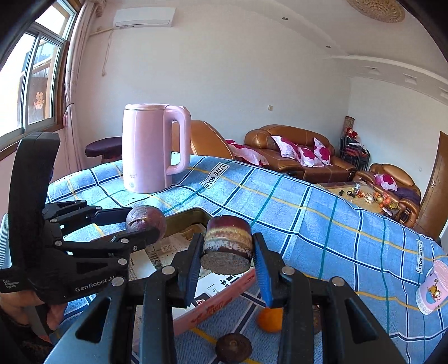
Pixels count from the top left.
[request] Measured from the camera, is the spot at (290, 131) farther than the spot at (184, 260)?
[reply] yes
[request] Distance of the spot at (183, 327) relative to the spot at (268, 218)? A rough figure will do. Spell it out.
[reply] two hundred sixty-six millimetres
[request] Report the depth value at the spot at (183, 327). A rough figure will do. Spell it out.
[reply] one hundred thirty-three millimetres
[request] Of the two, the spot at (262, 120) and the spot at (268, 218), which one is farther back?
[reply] the spot at (262, 120)
